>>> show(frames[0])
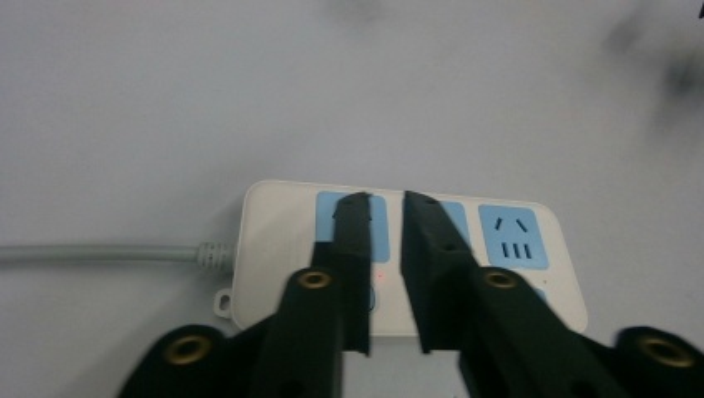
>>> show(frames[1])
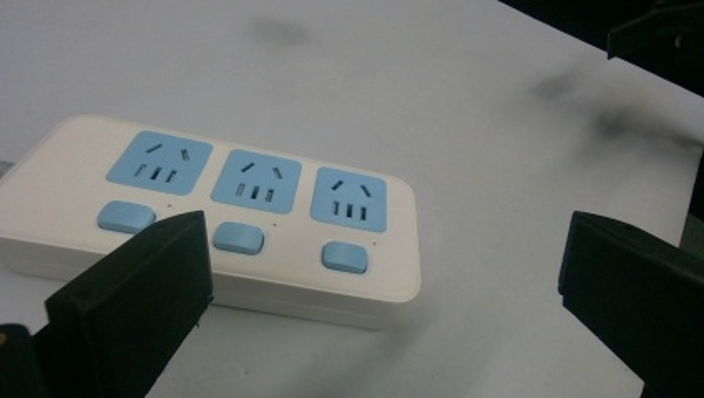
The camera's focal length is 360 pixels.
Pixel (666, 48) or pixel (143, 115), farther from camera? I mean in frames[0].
Pixel (666, 48).
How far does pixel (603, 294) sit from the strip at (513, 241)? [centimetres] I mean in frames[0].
Around 8.4cm.
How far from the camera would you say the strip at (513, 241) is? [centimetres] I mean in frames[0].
Around 18.4cm.
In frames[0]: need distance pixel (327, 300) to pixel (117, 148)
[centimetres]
Around 18.6cm.
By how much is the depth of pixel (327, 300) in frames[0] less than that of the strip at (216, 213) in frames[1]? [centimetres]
7.7cm.
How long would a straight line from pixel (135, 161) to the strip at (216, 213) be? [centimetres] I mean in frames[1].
Around 4.5cm.
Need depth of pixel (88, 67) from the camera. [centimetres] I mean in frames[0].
Around 21.9cm.
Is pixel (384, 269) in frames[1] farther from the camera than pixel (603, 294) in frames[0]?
No.
